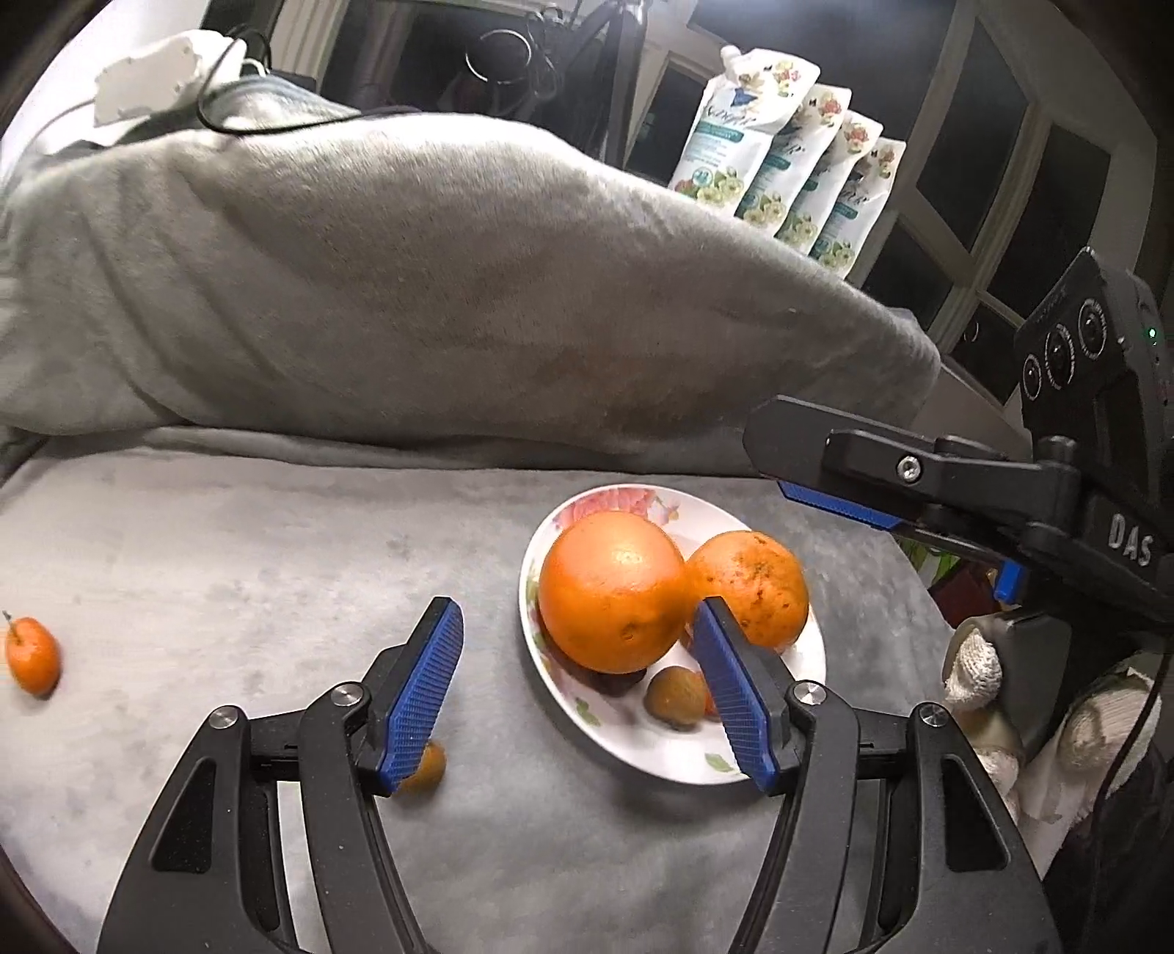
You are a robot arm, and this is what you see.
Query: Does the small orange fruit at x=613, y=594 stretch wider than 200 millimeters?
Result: Nope.
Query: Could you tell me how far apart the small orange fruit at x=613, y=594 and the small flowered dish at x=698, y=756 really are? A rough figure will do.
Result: 90 millimeters.
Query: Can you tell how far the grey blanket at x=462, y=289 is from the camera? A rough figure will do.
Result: 199 millimeters.
